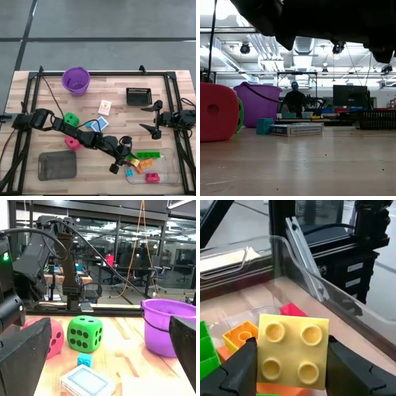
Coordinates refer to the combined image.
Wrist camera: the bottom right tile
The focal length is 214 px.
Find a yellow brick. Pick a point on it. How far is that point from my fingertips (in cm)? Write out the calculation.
Where the fingertips would meet: at (290, 347), depth: about 11.0 cm
Yellow brick: at (293, 352), depth: about 9.8 cm
Forward = object depth - fingertip depth = 9.8 - 11.0 = -1.2 cm
Right of the fingertips: about 0.0 cm
Down from the fingertips: about 0.1 cm
Total distance = sqrt(forward^2 + right^2 + down^2) = sqrt((-1.2)^2 + 0.0^2 + 0.1^2) = 1.2 cm
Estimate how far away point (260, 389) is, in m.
0.17
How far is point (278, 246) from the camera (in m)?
0.37
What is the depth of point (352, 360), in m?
0.08
